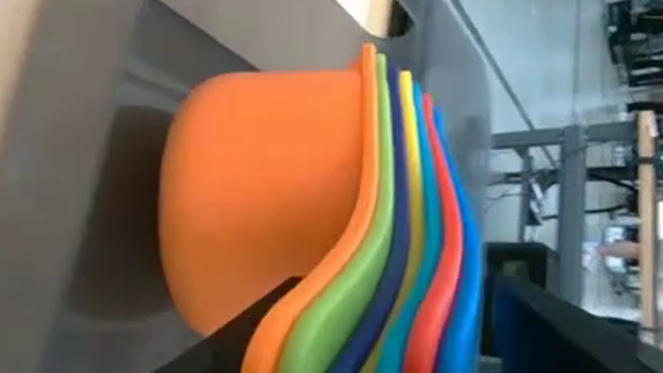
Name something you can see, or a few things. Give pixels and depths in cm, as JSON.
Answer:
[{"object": "outermost blue handle", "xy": [469, 320], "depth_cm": 8.6}, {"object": "measuring cups", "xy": [267, 173], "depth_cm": 12.1}]

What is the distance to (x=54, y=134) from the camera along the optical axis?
5.82 inches

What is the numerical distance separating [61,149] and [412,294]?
11.1 cm

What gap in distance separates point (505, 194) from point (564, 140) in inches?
17.40

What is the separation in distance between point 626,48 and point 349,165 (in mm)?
4645

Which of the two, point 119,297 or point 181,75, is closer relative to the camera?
point 119,297

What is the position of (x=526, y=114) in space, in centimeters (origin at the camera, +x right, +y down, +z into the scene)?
(124.0, -45.2, 331.7)

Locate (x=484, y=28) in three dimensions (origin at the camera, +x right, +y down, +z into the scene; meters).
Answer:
(0.808, -0.831, 2.783)

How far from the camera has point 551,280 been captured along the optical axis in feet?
6.86

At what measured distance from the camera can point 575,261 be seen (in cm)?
212.6

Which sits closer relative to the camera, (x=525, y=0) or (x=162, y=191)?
(x=162, y=191)

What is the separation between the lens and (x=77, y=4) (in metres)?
0.16

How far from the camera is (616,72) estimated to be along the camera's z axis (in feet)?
13.29

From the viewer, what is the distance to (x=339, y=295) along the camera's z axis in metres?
0.08

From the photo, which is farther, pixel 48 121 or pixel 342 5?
pixel 342 5

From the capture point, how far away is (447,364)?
81mm

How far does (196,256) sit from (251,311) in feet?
0.14

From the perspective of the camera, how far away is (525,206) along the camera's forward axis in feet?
8.45
